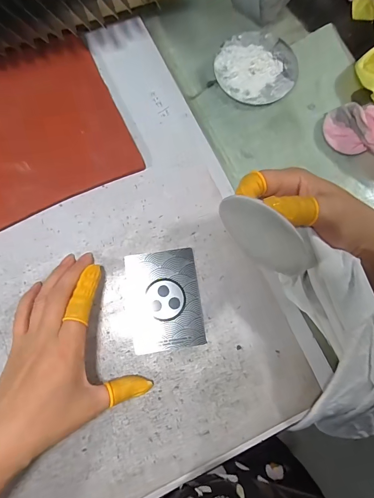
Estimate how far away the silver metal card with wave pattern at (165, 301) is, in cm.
29.1
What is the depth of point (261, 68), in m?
0.335
